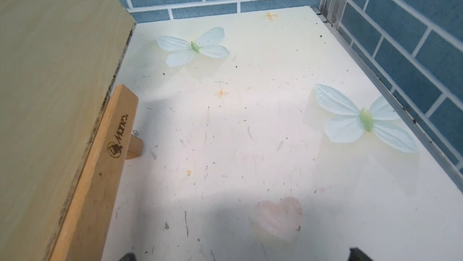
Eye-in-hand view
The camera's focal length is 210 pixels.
The side offset from the fingertips to the wooden ledge works out to 3.3 in to the left.
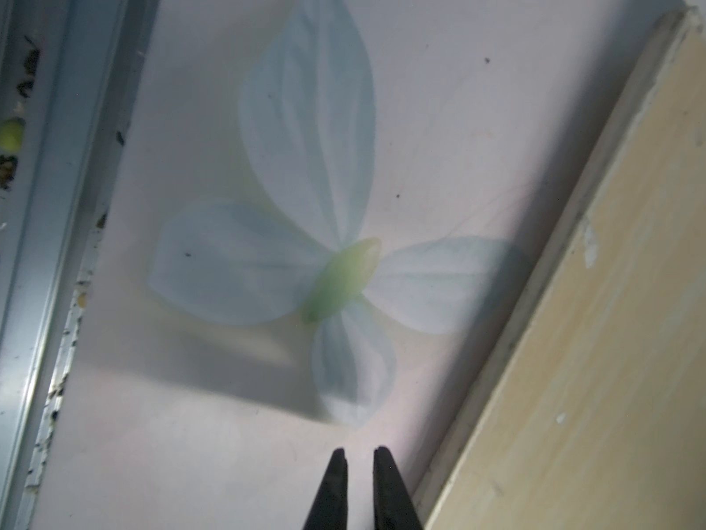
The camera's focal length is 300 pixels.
The side offset from the fingertips to the aluminium rail located at (x=15, y=274) works out to 3.6 in to the left.
